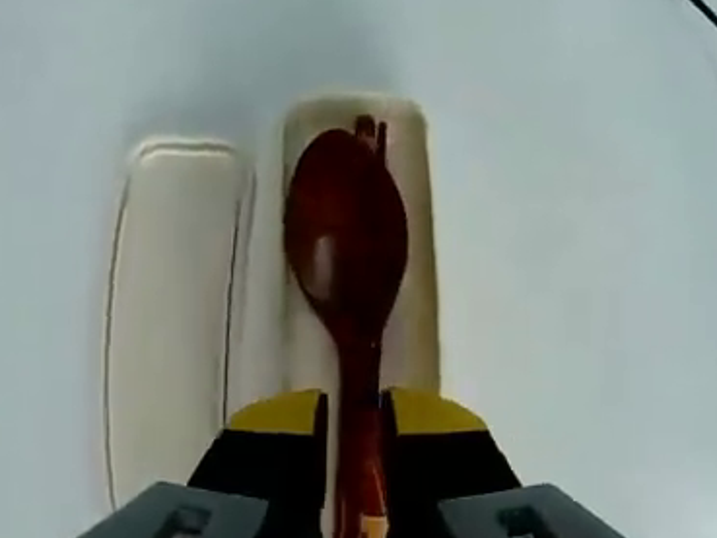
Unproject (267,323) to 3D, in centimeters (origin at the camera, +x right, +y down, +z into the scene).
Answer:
(-3.3, 2.0, 14.6)

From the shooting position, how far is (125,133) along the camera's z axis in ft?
0.490

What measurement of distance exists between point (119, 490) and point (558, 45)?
293mm

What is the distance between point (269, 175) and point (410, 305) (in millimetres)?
72

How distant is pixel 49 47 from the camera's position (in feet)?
0.493

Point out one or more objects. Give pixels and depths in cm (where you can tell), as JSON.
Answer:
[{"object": "dark red wooden spoon", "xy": [346, 251], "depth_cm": 12.3}, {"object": "pale cutlery case", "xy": [416, 241]}]

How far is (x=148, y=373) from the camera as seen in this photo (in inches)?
5.52

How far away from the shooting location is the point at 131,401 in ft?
0.454

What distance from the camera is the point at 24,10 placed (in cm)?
15.1

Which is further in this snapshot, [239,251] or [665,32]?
[665,32]

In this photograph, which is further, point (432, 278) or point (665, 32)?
point (665, 32)

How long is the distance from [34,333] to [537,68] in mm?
263

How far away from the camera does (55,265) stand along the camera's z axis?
14.1cm

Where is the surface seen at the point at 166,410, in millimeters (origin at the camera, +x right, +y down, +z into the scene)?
(-72, 57, 139)

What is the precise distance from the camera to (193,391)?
0.463ft

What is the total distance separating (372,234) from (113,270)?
10.4 cm

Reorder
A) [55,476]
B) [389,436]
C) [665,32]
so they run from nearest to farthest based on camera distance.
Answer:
1. [389,436]
2. [55,476]
3. [665,32]

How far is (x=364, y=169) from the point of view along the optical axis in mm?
123
